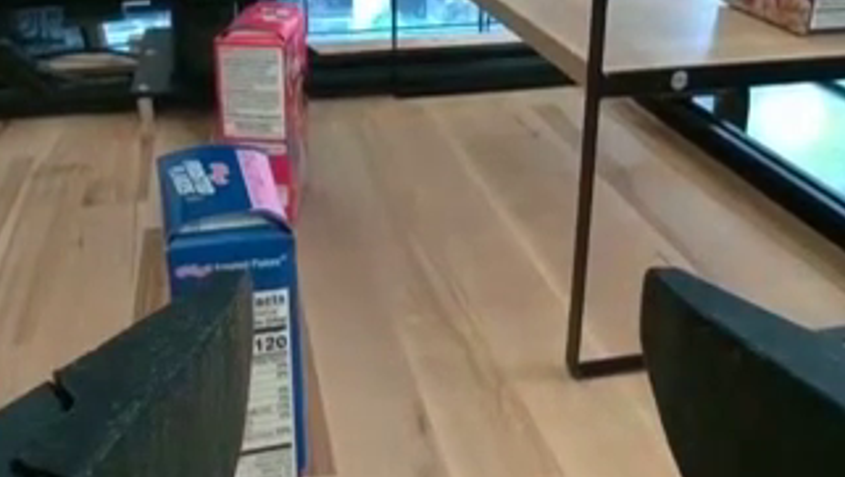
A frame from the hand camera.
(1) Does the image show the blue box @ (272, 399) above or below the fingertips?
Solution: below
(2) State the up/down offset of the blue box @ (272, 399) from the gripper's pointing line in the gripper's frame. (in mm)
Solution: 127 millimetres down
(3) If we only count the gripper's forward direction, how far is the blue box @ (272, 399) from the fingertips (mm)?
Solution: 151 millimetres
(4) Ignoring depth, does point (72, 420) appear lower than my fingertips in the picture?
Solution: yes
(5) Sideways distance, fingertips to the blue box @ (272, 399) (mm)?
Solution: 47 millimetres left
